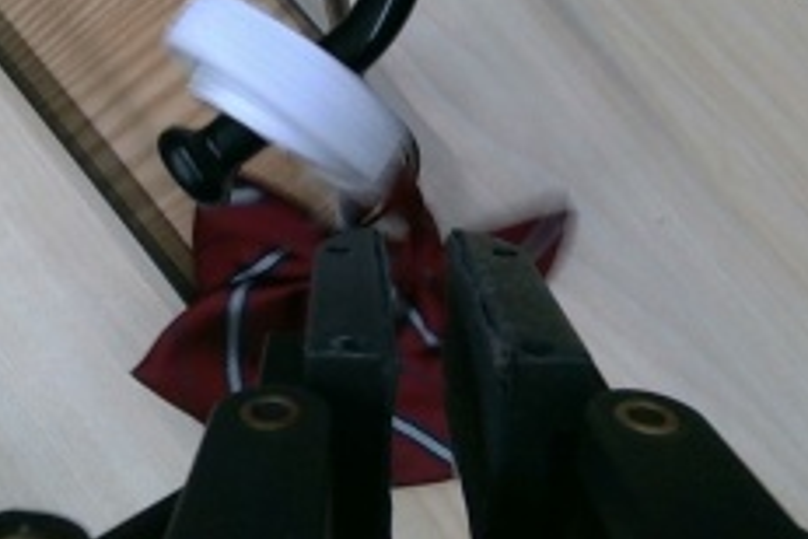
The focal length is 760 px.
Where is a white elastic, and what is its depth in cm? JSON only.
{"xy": [271, 78], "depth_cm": 10.1}
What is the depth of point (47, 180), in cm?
29.9
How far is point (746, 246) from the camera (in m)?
0.291
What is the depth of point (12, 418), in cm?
29.1
